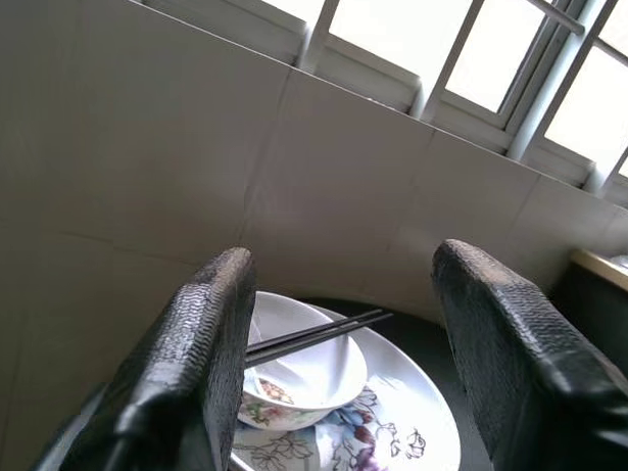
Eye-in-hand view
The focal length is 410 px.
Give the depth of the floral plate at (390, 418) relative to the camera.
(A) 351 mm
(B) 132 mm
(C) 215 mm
(A)
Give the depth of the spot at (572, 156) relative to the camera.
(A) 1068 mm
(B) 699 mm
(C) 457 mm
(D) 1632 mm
(B)
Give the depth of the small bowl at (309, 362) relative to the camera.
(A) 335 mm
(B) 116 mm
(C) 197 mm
(A)
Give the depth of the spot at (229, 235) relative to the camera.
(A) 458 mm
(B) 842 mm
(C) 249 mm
(A)
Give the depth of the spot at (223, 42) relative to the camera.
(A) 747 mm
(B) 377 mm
(B)
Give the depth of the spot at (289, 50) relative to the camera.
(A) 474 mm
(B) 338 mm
(A)
